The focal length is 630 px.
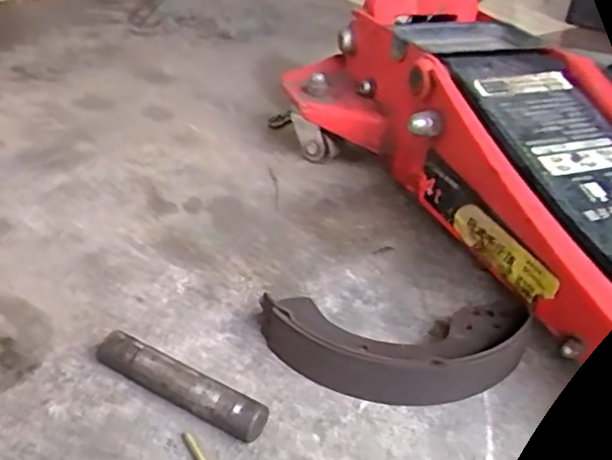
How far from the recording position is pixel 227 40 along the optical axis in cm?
103.1

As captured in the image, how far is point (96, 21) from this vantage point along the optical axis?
110.0cm

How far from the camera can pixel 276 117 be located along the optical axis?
786 mm

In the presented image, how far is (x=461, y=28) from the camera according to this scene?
26.33 inches

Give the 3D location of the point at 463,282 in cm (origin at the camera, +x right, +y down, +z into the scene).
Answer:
(13.9, 4.6, 55.4)

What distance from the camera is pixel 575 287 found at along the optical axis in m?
0.456

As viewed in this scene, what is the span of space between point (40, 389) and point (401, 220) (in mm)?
360

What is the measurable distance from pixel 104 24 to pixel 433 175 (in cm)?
72.8

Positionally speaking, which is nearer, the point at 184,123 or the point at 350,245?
the point at 350,245

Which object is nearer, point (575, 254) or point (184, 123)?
point (575, 254)

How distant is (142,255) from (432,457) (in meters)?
0.296

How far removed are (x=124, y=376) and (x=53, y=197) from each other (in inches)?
10.14

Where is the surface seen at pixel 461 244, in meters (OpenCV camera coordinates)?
(0.145, 0.014, 0.589)

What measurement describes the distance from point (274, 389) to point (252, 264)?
14.2cm

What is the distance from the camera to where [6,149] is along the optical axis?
0.679 m

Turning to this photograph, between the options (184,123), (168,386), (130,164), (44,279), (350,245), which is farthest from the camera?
(184,123)

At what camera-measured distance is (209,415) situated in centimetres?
39.9

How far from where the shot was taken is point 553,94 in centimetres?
57.5

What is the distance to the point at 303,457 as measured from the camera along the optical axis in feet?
1.292

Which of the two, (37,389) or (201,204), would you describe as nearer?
(37,389)

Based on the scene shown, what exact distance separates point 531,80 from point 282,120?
1.020 feet

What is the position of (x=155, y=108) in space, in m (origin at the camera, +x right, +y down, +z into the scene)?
(-0.193, -0.156, 0.804)

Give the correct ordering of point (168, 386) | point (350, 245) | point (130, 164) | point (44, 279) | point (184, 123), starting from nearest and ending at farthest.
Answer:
1. point (168, 386)
2. point (44, 279)
3. point (350, 245)
4. point (130, 164)
5. point (184, 123)
